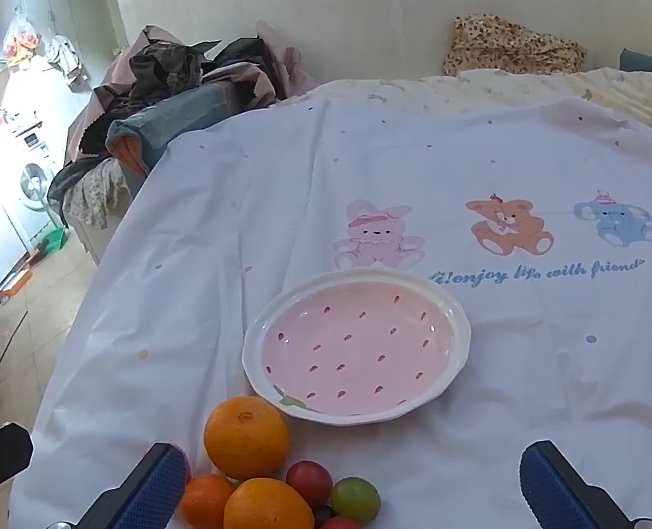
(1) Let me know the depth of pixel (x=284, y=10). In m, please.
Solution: About 1.443 meters
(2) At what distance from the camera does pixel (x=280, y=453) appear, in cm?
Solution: About 25.7 centimeters
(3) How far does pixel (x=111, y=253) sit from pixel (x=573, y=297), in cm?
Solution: About 58.1 centimeters
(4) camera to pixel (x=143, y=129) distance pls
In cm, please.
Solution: About 58.5 centimeters
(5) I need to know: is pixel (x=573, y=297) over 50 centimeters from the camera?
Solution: No
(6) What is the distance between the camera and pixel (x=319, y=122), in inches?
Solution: About 32.7 inches
